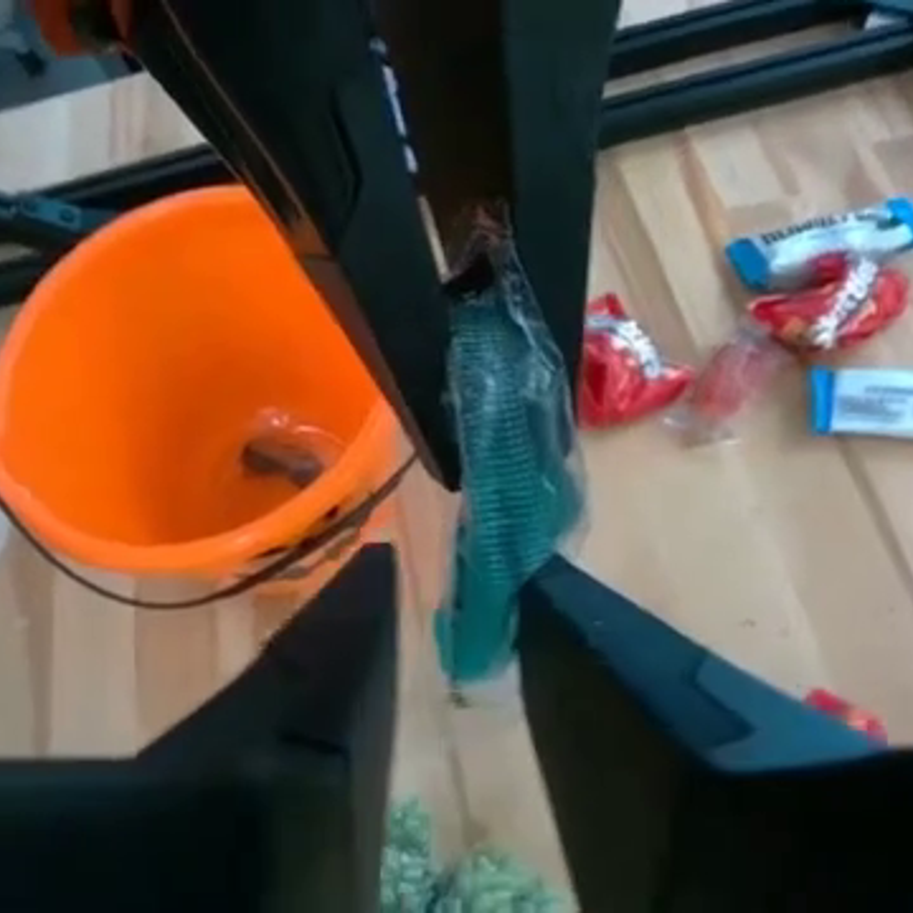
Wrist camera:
- the orange bucket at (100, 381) z distance from camera: 369mm
- end effector lateral offset to the orange bucket: 143mm to the left
